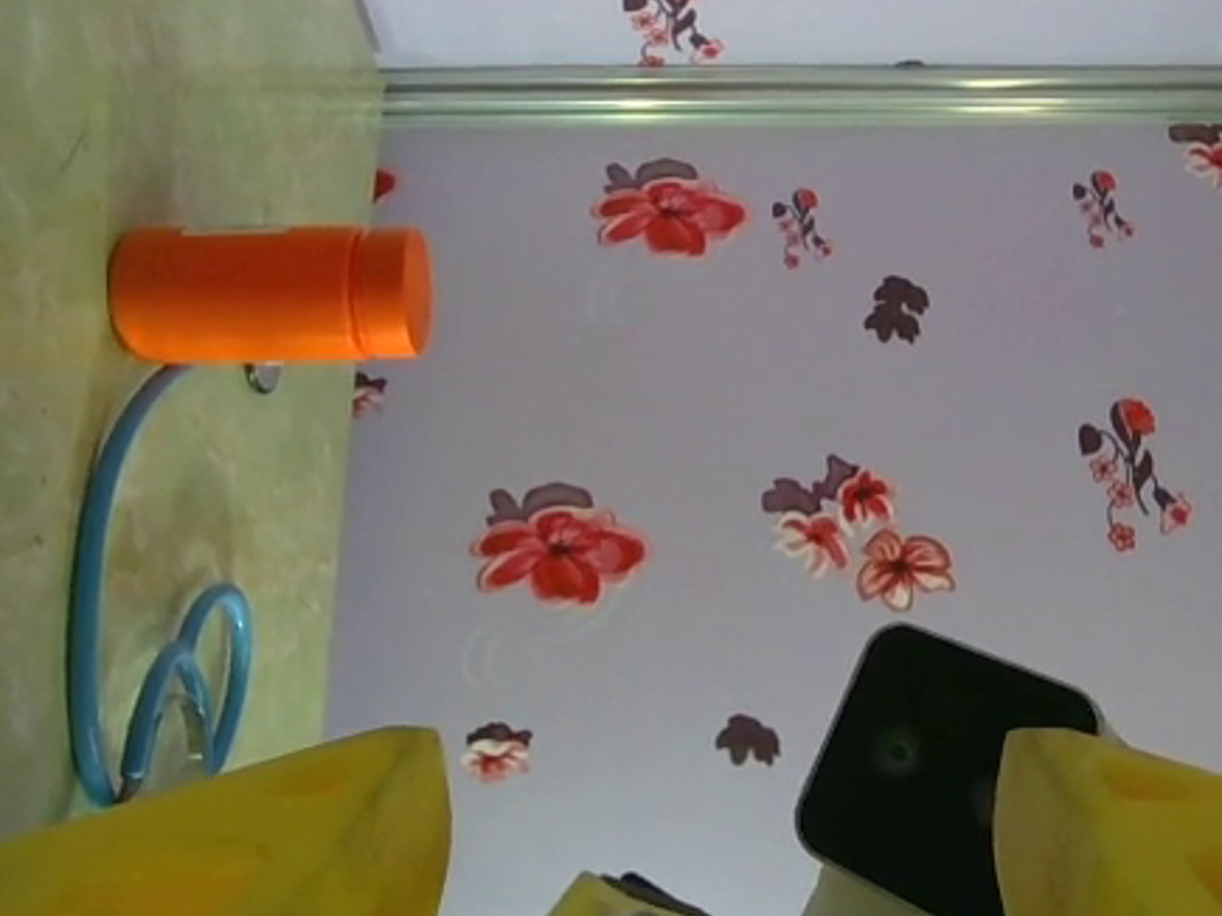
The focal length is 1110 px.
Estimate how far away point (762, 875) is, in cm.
70.7
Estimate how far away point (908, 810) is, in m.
0.178
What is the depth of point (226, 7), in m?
0.523
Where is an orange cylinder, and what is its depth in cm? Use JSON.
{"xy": [310, 293], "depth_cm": 40.4}
